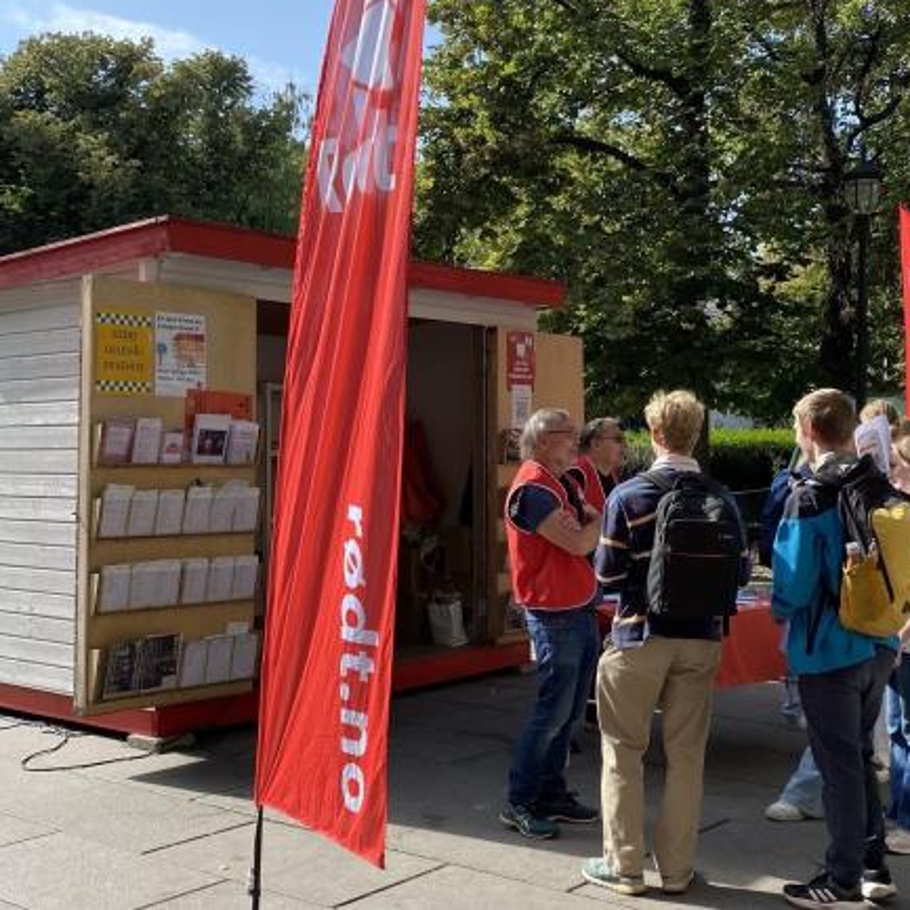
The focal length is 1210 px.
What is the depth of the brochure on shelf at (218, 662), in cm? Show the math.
Edges: (221, 634), (216, 683)
Actual size ≈ 27.0 cm
Size in the image = √((221 - 216)² + (683 - 634)²) = 49 px
Depth = focal length · actual size / size in the image = 1210 · 27.0 / 49 = 666.7 cm
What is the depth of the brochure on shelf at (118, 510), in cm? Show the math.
Edges: (119, 484), (108, 538)
Actual size ≈ 28.5 cm
Size in the image = √((119 - 108)² + (538 - 484)²) = 55 px
Depth = focal length · actual size / size in the image = 1210 · 28.5 / 55 = 627.0 cm
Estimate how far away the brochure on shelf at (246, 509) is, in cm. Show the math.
Edges: (249, 486), (244, 531)
Actual size ≈ 26.1 cm
Size in the image = √((249 - 244)² + (531 - 486)²) = 45 px
Depth = focal length · actual size / size in the image = 1210 · 26.1 / 45 = 701.8 cm
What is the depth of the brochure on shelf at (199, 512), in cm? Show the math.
Edges: (201, 486), (194, 534)
Actual size ≈ 26.6 cm
Size in the image = √((201 - 194)² + (534 - 486)²) = 49 px
Depth = focal length · actual size / size in the image = 1210 · 26.6 / 49 = 656.9 cm
